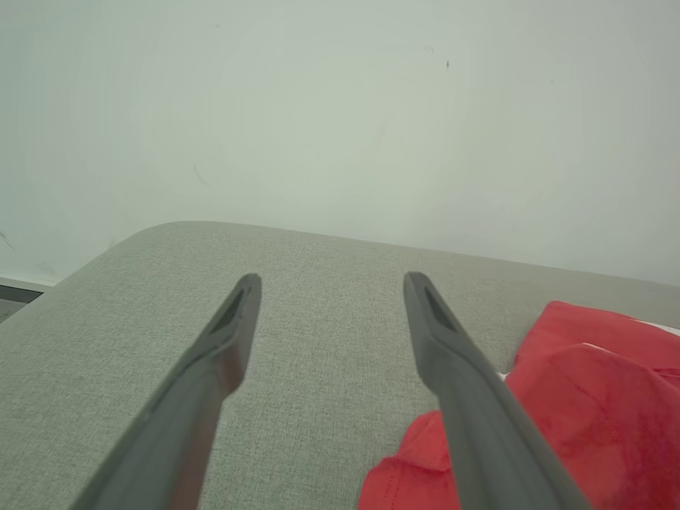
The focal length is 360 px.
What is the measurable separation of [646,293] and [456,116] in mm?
369

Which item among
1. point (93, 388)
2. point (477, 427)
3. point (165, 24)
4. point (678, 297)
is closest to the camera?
point (477, 427)

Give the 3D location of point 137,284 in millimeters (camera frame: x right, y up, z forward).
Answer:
(-206, -30, 350)

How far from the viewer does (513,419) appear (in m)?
0.064

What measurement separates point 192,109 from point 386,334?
530 mm

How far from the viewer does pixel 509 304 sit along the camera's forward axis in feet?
1.228

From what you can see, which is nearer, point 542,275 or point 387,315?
point 387,315

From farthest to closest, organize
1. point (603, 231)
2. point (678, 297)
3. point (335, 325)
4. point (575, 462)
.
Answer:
point (603, 231)
point (678, 297)
point (335, 325)
point (575, 462)

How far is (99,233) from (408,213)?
626 millimetres

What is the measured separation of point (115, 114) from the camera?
0.622 metres

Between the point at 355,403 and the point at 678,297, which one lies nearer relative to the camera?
the point at 355,403

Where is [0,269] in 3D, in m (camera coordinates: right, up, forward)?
(-0.793, -0.032, 0.773)

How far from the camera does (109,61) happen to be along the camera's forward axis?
1.934 feet

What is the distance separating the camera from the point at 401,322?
322 mm

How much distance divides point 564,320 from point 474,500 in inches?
11.83

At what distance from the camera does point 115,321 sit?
11.65 inches

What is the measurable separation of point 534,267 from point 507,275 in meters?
0.068

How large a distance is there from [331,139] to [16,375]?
52.1cm

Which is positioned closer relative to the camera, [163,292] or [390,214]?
[163,292]

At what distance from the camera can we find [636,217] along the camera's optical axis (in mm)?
630

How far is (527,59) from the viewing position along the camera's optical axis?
0.551 meters

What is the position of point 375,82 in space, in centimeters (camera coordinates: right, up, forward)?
(5.6, 27.4, 57.7)

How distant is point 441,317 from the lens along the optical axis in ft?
0.302
